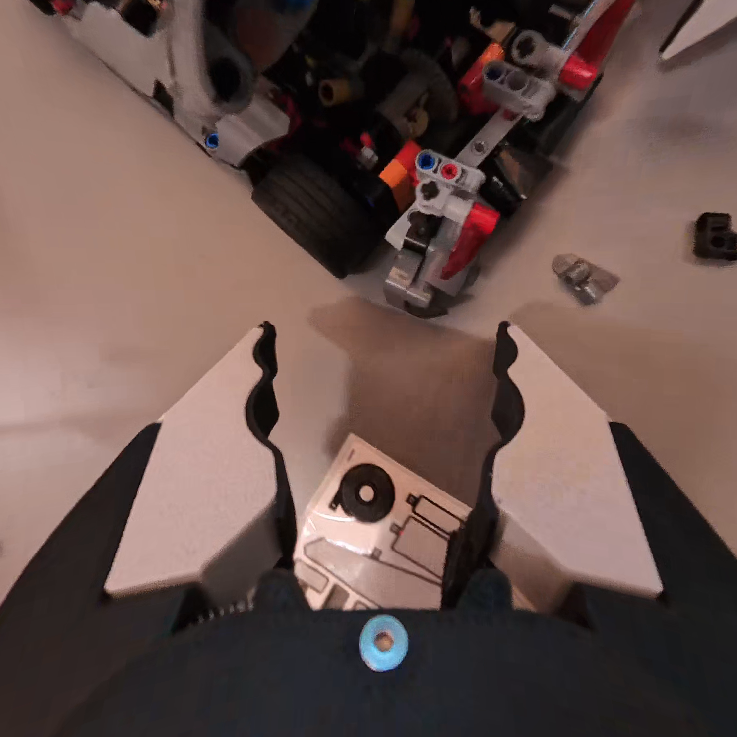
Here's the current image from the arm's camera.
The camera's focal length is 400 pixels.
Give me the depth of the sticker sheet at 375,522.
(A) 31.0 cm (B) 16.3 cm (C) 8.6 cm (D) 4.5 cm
B
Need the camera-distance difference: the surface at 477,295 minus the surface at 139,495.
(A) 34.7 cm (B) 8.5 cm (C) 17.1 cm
B
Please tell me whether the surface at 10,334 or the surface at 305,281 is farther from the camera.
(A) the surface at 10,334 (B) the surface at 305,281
A
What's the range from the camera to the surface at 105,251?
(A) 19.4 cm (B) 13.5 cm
A
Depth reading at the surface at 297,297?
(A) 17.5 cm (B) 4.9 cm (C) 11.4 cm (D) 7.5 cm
A
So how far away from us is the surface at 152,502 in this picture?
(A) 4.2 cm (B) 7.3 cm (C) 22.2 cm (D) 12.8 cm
B
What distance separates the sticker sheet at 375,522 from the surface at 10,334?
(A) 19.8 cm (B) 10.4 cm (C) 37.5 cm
A
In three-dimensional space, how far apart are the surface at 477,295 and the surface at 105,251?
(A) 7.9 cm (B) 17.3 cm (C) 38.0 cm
B
